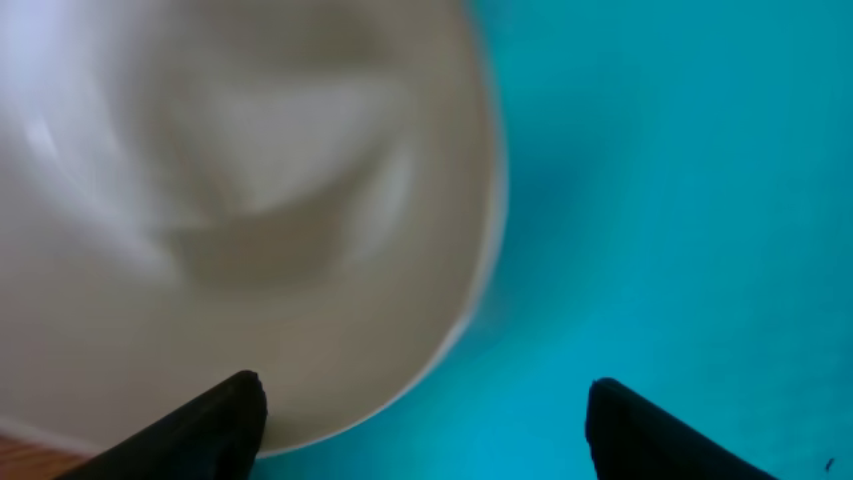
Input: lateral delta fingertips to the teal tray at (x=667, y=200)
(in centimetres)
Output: 7.0 cm to the right
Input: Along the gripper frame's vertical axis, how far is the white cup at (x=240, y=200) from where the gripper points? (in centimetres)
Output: 3.1 cm up
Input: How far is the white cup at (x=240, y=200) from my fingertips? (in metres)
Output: Approximately 0.070 m
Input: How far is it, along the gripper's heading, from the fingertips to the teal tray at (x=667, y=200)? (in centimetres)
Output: Approximately 4.7 cm
